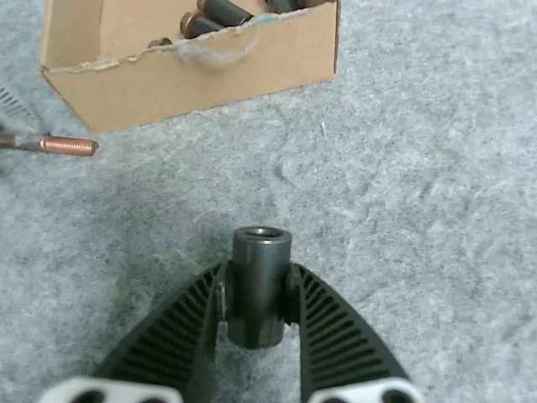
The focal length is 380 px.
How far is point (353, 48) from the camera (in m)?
0.239
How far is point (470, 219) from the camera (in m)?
0.175
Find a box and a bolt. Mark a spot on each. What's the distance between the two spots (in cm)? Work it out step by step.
Box: pixel (193, 71), depth ≈ 19.9 cm
Bolt: pixel (65, 145), depth ≈ 21.2 cm
Offset in the image plane ≈ 8.3 cm
Depth offset = 21.2 − 19.9 = 1.3 cm
Straight-line distance = √(offset in the image plane² + depth offset²) = √(8.3² + 1.3²) = 8.4 cm
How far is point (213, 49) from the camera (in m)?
0.190
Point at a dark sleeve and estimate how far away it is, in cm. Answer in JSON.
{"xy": [260, 269], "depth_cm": 11.7}
